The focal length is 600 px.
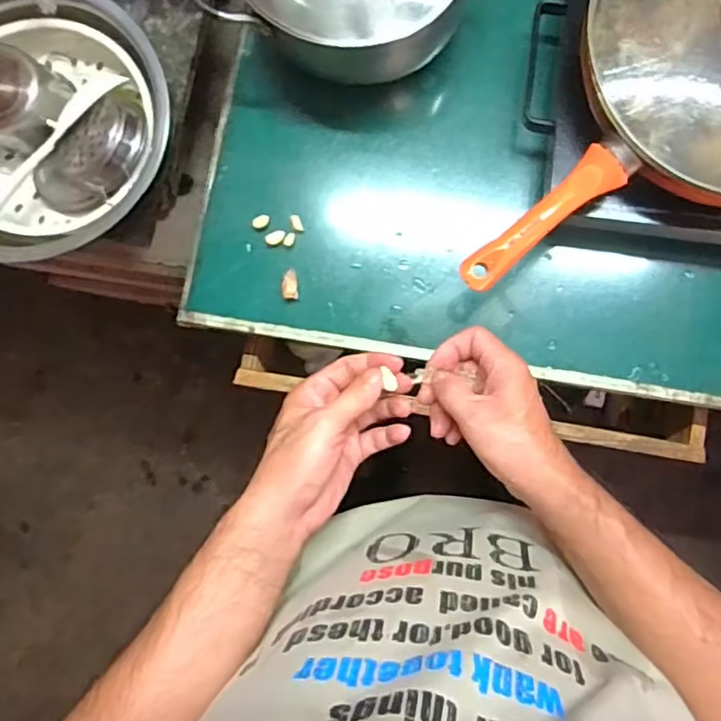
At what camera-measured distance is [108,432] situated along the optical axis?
1.538 meters

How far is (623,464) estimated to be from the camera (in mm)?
1285

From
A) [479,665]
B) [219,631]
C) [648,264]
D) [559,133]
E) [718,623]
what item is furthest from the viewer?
[648,264]

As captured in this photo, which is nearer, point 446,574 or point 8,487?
point 446,574

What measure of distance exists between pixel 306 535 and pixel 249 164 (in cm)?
37.4

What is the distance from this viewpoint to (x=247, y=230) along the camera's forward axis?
24.44 inches

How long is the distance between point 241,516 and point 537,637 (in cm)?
20.1

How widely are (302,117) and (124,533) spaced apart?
3.962 feet

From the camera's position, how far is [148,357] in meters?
1.497

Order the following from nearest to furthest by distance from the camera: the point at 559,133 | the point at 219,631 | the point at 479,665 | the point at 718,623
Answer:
the point at 479,665 < the point at 718,623 < the point at 219,631 < the point at 559,133

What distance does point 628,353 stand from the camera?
58.2cm

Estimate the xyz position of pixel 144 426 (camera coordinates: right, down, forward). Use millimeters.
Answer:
(-484, 146, 1514)

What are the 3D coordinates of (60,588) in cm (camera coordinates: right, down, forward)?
(-67.8, 52.5, 158.8)

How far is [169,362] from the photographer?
4.879ft

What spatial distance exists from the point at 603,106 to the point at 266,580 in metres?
0.453

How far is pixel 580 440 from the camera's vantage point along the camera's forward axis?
637 millimetres

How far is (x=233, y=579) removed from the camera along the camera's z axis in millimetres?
409

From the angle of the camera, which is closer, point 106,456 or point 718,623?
point 718,623

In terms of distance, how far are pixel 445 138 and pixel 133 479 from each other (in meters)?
1.207

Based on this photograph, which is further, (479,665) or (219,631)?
(219,631)

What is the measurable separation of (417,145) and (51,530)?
1383 mm

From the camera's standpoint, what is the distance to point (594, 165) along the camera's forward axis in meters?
0.462

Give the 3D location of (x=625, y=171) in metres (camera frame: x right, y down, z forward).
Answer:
(0.228, -0.163, 0.469)
